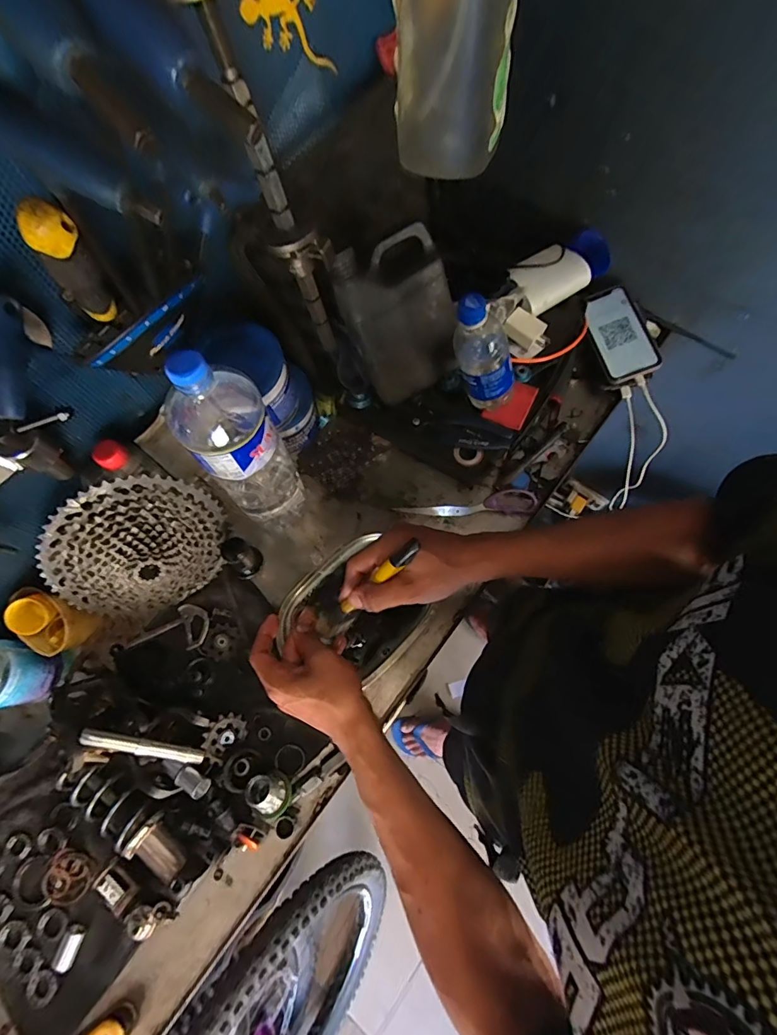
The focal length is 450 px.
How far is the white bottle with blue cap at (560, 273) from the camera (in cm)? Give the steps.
Endpoints: (522, 294), (607, 244)
Physical span ≈ 14.6 cm
Span in the image = sqrt((607 - 522)^2 + (294 - 244)^2) = 99 px
Depth = focal length * physical span / span in the image = 450 * 14.6 / 99 = 66.4 cm
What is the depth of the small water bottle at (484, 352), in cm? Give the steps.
Endpoints: (467, 294), (496, 408)
Physical span ≈ 14.4 cm
Span in the image = sqrt((496 - 467)^2 + (408 - 294)^2) = 118 px
Depth = focal length * physical span / span in the image = 450 * 14.4 / 118 = 54.9 cm
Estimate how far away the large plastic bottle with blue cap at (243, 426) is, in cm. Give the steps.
Endpoints: (168, 357), (302, 506)
Physical span ≈ 22.4 cm
Span in the image = sqrt((302 - 168)^2 + (506 - 357)^2) = 200 px
Depth = focal length * physical span / span in the image = 450 * 22.4 / 200 = 50.4 cm
